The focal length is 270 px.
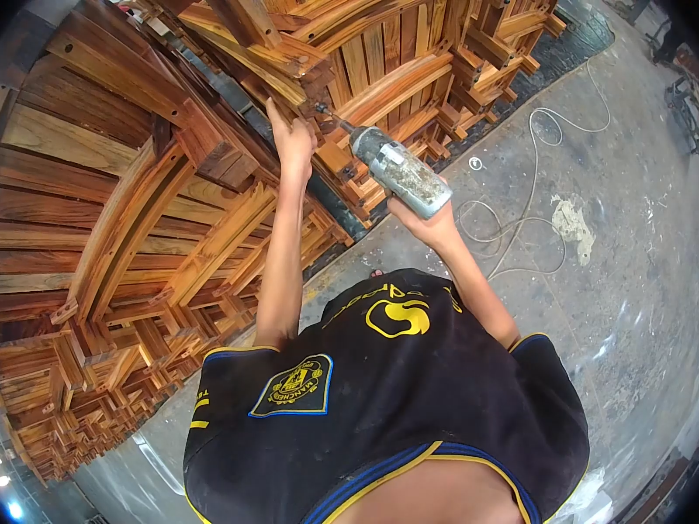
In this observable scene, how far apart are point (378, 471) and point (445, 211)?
0.281 meters

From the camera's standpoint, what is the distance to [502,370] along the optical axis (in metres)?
0.220

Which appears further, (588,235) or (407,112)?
(588,235)

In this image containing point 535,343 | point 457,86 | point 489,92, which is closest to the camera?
point 535,343

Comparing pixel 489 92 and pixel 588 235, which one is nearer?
pixel 489 92

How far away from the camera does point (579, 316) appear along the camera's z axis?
1.249m

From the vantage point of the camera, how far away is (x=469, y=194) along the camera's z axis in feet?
4.442

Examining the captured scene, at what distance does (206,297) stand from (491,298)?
0.851 meters

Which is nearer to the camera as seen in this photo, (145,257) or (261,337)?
(261,337)

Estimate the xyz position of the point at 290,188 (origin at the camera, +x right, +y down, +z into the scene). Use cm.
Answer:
(-8.4, -10.6, 37.3)

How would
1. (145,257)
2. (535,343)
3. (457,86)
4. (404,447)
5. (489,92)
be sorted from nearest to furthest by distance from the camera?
1. (404,447)
2. (535,343)
3. (145,257)
4. (457,86)
5. (489,92)

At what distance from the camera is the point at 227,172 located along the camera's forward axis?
286 mm

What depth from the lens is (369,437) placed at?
153 millimetres

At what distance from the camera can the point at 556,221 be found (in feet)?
4.181

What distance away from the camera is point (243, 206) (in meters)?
0.563

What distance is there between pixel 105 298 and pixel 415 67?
2.699 ft

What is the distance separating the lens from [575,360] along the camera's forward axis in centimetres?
126.6

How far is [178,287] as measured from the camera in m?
0.586

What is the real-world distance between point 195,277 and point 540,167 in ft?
5.979

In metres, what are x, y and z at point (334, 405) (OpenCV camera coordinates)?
(-0.010, 0.106, 0.178)

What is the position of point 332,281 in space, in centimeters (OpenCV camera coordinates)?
(-9.4, 10.6, 145.8)

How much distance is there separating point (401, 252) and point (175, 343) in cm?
117.8

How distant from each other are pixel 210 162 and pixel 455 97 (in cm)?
97.9
